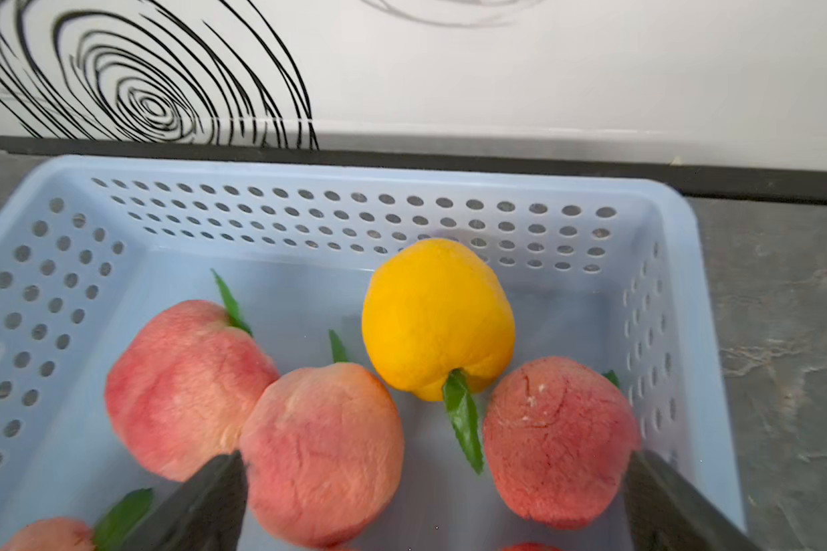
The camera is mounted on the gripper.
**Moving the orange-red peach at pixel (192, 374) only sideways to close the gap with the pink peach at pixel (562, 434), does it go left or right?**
right

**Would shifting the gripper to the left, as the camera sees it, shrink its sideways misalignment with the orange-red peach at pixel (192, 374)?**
yes

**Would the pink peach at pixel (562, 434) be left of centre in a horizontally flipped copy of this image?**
yes

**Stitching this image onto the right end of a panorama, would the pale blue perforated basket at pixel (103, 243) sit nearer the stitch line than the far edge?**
yes

